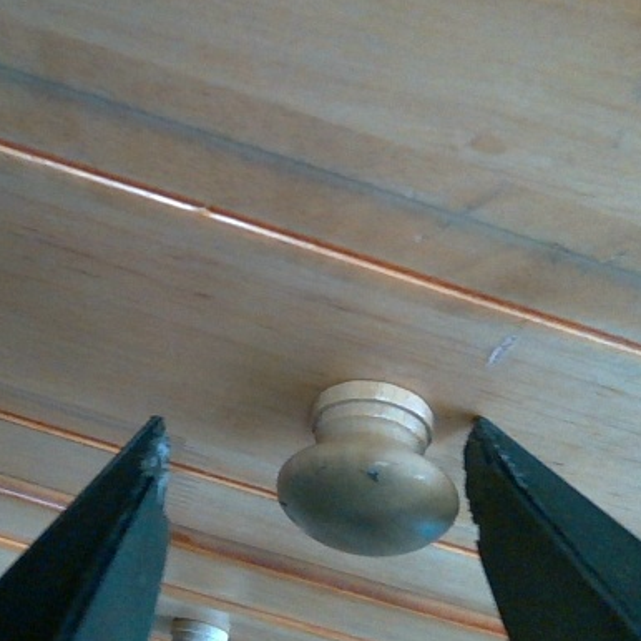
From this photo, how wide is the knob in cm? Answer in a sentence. That'd be about 2.2 cm.
